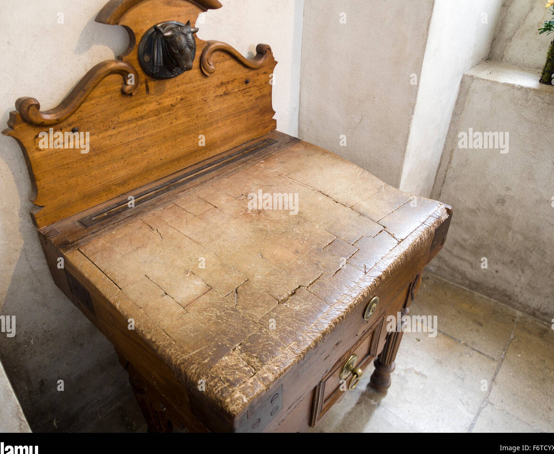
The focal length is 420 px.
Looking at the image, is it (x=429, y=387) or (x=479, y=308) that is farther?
(x=479, y=308)

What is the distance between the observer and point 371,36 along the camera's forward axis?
78.7 inches

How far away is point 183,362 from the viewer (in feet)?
3.43

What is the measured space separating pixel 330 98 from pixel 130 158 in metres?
1.16

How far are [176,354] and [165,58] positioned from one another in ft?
3.45

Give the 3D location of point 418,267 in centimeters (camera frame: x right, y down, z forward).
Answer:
(55, 15, 164)

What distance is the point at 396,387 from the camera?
2.27 meters

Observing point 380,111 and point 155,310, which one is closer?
point 155,310

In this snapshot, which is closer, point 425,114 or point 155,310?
point 155,310

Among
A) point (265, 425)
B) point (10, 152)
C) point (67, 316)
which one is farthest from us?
point (67, 316)

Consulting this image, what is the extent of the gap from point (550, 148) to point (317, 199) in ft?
4.55

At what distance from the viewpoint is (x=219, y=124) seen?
6.25 feet

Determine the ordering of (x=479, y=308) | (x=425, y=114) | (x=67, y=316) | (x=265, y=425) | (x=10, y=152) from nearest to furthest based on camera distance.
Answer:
(x=265, y=425) → (x=10, y=152) → (x=67, y=316) → (x=425, y=114) → (x=479, y=308)

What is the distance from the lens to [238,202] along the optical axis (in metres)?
1.64

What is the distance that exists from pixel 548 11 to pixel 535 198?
1001 millimetres

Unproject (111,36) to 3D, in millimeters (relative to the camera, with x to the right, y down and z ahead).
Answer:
(-573, -660, 1454)

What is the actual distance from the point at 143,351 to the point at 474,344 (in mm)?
2031

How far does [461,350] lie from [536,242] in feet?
2.47

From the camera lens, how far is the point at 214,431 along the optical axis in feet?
3.49

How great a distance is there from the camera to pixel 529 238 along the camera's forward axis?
2466mm

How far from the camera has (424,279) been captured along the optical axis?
2.91m

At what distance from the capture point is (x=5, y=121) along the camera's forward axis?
4.29ft
